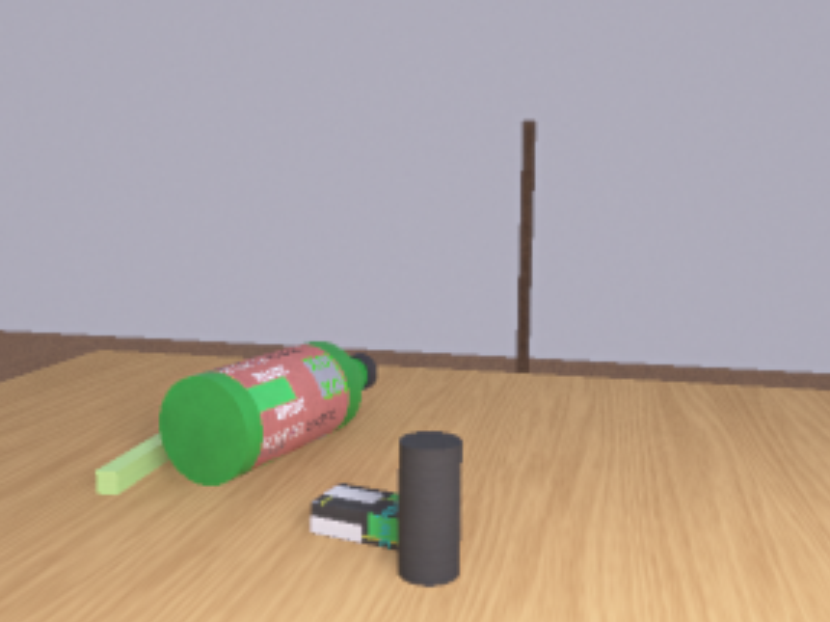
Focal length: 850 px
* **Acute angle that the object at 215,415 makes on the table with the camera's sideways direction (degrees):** 63
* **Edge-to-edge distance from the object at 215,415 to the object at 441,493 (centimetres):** 13.2
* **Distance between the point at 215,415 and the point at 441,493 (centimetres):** 18.3
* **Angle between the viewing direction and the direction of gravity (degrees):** 81
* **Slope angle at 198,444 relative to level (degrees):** 90
